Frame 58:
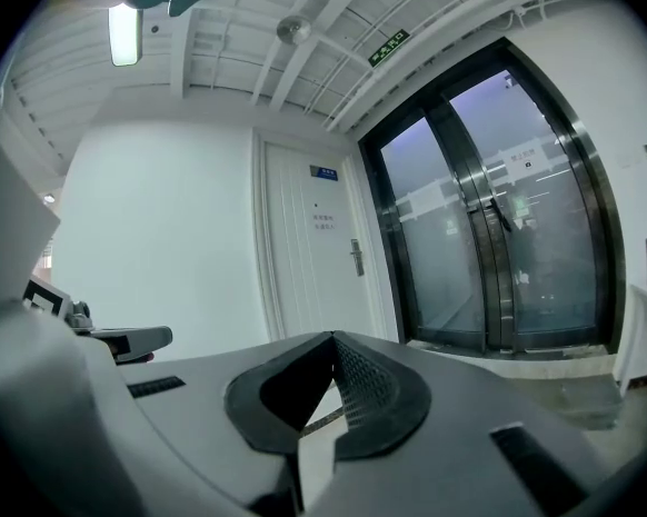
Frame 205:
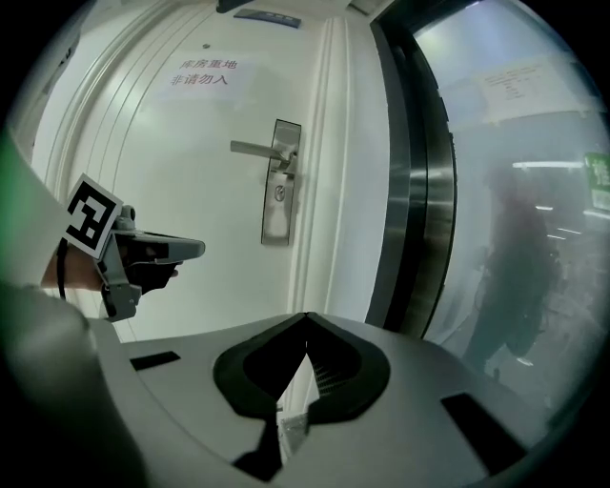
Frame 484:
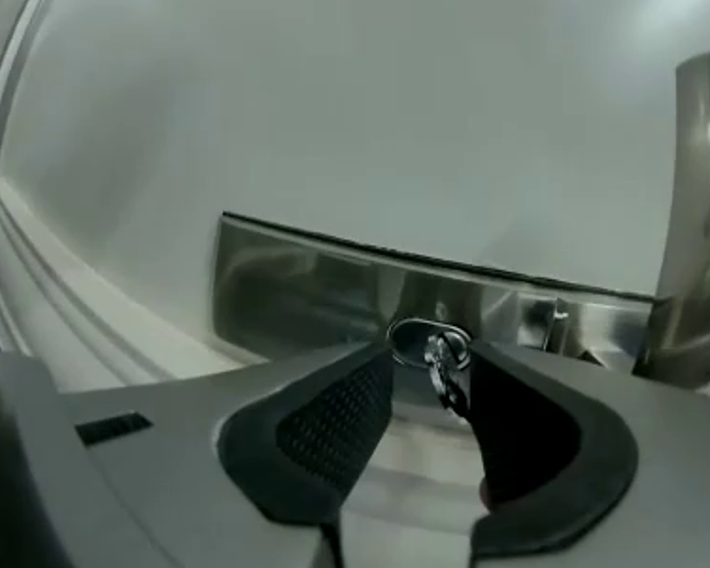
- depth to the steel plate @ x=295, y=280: 15 centimeters
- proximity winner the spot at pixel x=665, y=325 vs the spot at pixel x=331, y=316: the spot at pixel x=665, y=325
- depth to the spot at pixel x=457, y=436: 14 centimeters
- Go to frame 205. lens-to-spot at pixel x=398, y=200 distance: 41 centimeters
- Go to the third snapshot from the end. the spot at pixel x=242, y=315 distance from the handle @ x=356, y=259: 98 centimeters
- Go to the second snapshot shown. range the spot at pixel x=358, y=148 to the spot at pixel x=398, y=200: 21 centimeters
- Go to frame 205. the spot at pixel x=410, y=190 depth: 38 centimeters
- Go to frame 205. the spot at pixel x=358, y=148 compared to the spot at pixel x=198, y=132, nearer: the spot at pixel x=198, y=132
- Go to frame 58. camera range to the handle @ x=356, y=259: 145 centimeters
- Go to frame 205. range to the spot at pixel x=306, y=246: 35 centimeters
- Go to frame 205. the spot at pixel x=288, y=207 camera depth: 35 centimeters
